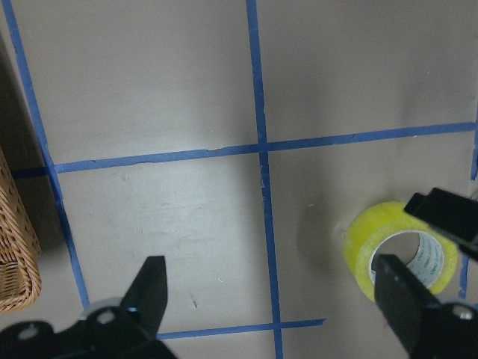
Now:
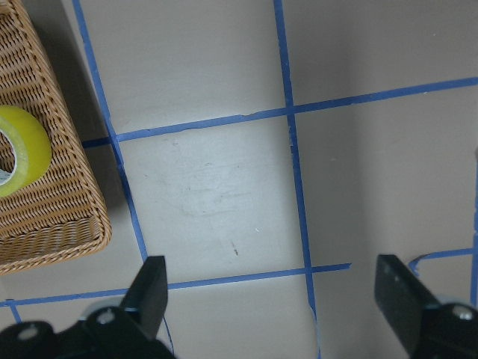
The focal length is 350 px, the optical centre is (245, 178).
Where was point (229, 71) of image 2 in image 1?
[193, 98]
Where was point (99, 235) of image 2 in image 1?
[25, 289]
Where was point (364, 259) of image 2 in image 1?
[340, 315]
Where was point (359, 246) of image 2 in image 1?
[335, 301]
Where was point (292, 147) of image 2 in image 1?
[263, 189]
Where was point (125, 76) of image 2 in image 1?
[66, 97]
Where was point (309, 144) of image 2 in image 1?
[283, 187]
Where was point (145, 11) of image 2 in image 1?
[93, 22]
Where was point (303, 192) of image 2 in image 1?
[274, 240]
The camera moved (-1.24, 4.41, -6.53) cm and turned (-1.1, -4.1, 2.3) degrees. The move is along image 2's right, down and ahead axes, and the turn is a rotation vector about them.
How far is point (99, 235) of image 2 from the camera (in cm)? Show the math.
In image 1: (25, 289)
Lens distortion: small
Corrected for the turn = (25, 289) rotated by (1.1, 4.1, -2.3) degrees = (64, 285)
Parallax in y = 285 − 235 = 50 px
Pixels from centre = 285 − 178 = 107 px
Depth = (focal length × move down − pixels from centre × move ahead) / parallax = (350 × 4.41 − 107 × (-6.53)) / 50 = (1543.5 − (-698.71)) / 50 = 2242.21 / 50 = 44.8 cm
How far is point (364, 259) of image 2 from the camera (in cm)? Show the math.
In image 1: (340, 315)
Lens distortion: small
Corrected for the turn = (340, 315) rotated by (1.1, 4.1, -2.3) degrees = (372, 306)
Parallax in y = 306 − 259 = 47 px
Pixels from centre = 306 − 178 = 128 px
Depth = (focal length × move down − pixels from centre × move ahead) / parallax = (350 × 4.41 − 128 × (-6.53)) / 47 = (1543.5 − (-835.84)) / 47 = 2379.34 / 47 = 50.6 cm
